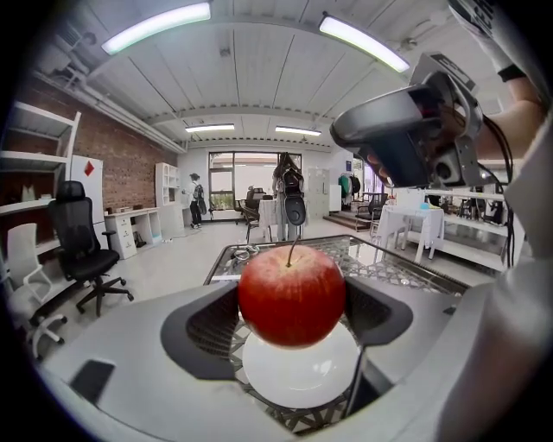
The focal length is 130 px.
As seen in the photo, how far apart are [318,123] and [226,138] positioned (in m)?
2.219

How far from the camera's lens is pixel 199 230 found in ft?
7.946

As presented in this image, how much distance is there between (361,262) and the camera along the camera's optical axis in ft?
1.272

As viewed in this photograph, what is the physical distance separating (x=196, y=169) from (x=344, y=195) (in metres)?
4.405

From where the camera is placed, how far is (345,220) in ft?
11.076

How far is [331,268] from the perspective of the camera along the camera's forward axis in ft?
0.308

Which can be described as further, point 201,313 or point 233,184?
point 233,184

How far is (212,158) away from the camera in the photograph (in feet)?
9.696

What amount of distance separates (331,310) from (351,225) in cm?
332.8

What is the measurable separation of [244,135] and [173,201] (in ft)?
7.488

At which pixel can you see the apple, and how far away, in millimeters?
(292,293), 77 millimeters

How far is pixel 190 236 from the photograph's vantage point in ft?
6.640

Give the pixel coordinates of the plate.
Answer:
(297,383)

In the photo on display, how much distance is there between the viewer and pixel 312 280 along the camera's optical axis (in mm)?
83

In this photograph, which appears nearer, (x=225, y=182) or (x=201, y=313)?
(x=201, y=313)

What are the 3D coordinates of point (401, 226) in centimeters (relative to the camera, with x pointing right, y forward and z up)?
(203.0, 180.9, -13.1)

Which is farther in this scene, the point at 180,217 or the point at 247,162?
the point at 247,162

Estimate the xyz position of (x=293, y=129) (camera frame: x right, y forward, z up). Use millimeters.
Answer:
(176, 2224, 1748)

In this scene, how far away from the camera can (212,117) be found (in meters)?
1.842
